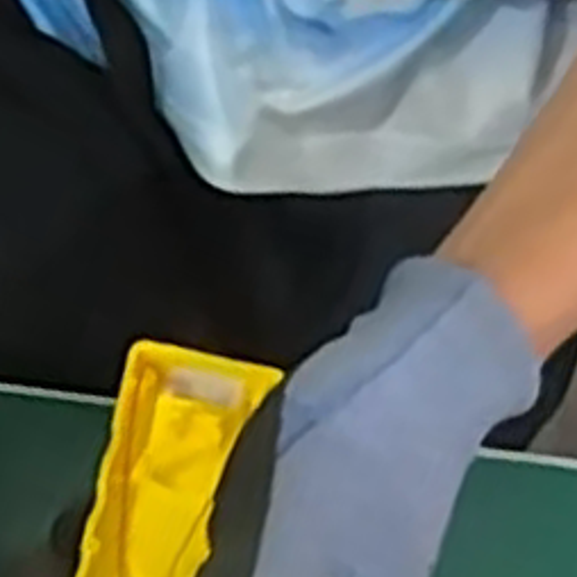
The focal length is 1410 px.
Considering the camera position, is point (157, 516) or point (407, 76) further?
point (407, 76)

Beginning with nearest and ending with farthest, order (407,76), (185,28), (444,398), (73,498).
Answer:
(444,398), (73,498), (185,28), (407,76)

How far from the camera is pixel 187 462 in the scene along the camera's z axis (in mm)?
363

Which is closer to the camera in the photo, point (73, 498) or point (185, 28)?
point (73, 498)

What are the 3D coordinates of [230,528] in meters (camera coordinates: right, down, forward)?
(-0.013, 0.053, 0.311)

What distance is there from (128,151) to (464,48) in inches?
4.92

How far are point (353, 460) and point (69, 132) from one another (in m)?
0.221

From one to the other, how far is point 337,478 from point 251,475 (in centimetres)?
2.1

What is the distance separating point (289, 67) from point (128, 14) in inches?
2.32

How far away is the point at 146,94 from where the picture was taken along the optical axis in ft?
1.621

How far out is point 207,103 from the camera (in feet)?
1.543

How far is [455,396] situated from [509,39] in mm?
203

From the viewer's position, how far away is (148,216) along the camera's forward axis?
0.493 meters

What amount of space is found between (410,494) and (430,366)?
3.2 centimetres

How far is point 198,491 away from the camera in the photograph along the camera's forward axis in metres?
0.362

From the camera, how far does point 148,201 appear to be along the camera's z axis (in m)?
0.494

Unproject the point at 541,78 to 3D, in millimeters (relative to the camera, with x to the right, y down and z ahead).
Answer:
(89, -74, 504)

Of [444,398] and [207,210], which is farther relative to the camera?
[207,210]

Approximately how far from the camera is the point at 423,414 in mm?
330

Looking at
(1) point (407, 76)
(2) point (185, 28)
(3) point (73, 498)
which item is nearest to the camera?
(3) point (73, 498)

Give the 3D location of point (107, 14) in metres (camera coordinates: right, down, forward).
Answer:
(-0.061, -0.093, 0.477)

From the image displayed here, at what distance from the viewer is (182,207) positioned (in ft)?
1.651

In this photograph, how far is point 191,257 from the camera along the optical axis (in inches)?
20.22
